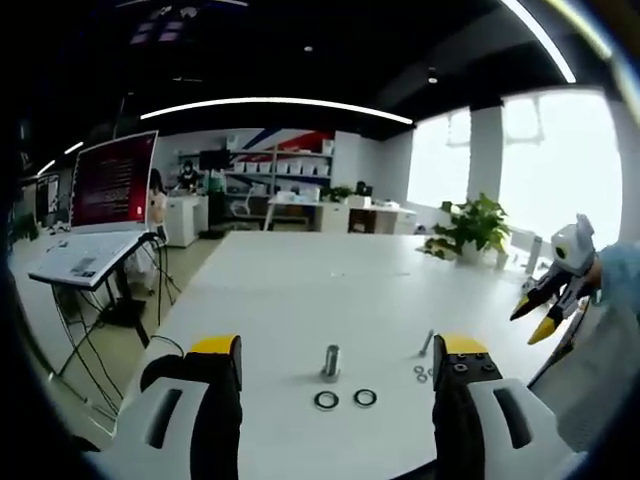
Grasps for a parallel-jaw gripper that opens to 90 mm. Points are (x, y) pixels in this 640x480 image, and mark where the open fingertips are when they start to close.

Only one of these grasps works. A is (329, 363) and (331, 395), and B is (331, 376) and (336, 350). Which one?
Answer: B

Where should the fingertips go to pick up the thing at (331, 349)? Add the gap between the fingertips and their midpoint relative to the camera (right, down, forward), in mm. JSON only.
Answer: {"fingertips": [[318, 350], [348, 373]], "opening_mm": 63, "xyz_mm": [-2, 177, 283]}

